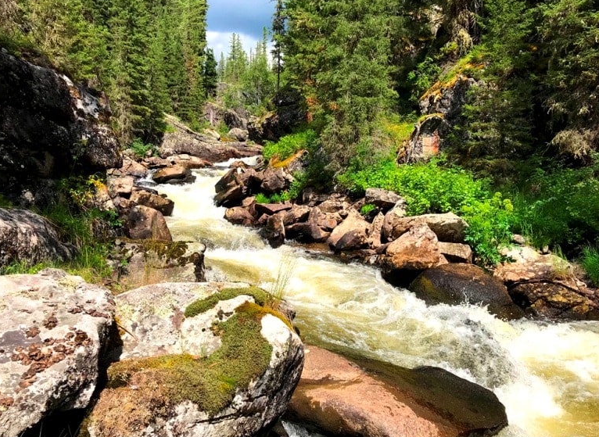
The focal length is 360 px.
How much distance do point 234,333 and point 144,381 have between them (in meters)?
0.88

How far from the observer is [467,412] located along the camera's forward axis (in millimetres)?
4687

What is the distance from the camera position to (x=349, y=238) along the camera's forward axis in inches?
498

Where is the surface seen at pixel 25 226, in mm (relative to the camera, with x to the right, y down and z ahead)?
(-3456, 98, 4558)

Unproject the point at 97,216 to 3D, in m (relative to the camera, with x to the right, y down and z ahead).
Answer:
(-3.86, -0.03, 6.89)

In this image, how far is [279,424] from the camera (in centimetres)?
413

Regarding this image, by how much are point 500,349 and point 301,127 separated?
2306cm

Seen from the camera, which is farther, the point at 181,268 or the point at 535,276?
the point at 535,276

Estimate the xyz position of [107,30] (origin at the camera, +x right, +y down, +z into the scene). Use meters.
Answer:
(-18.35, -18.02, 34.46)

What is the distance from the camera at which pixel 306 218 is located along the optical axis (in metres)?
15.1

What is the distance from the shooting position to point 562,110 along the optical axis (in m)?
11.7

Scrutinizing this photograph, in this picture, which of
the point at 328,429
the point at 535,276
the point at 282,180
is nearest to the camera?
the point at 328,429

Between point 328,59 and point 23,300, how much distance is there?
1696 centimetres

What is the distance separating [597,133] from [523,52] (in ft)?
14.0

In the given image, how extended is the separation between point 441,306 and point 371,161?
30.8 ft

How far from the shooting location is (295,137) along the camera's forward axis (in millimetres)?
24512

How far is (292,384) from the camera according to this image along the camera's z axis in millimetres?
3612

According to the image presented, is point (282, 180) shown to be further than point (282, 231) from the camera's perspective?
Yes

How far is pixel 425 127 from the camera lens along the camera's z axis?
1713 centimetres

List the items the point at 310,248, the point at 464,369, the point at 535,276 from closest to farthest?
the point at 464,369 → the point at 535,276 → the point at 310,248

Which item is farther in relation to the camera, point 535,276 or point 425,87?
point 425,87

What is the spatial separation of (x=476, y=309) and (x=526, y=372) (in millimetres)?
2225

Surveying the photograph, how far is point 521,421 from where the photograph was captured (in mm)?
4980
